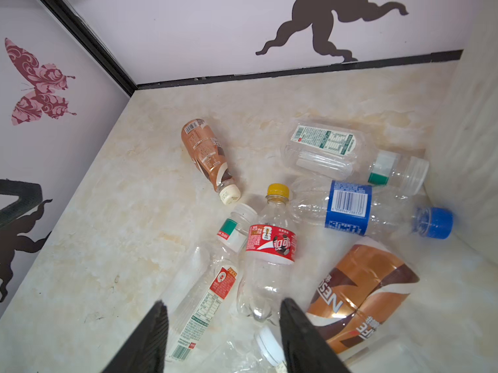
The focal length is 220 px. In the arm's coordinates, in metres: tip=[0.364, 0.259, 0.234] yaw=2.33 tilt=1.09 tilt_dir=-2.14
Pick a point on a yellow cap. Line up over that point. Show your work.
Yellow cap: at (278, 189)
Where the gripper would land: (296, 327)
Offset right in the picture ≈ 0.012 m (as if seen from straight overhead; perspective puts the point's pixel left of the landing spot)
Offset up in the picture ≈ 0.150 m
Picture right, in the arm's axes = (cos(yaw), sin(yaw)) = (cos(2.33), sin(2.33)) = (-0.688, 0.725)
Picture up, in the arm's axes = (-sin(yaw), cos(yaw)) = (-0.725, -0.688)
Move = offset right * picture right + offset up * picture up = 0.012 * (-0.688, 0.725) + 0.150 * (-0.725, -0.688) = (-0.117, -0.094) m
Goal = tip + move = (0.364, 0.259) + (-0.117, -0.094) = (0.247, 0.165) m
Distance to move = sqrt((-0.117)^2 + (-0.094)^2) = 0.150 m
Already lined up (within 0.02 m)? 0.150 >= 0.02, so no
